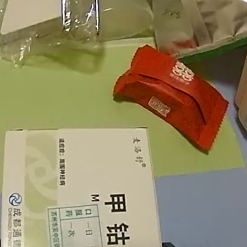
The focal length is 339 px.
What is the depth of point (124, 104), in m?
0.205
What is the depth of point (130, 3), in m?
0.210
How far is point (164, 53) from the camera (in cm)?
21.5
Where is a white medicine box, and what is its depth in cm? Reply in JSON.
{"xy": [83, 221], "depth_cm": 14.3}
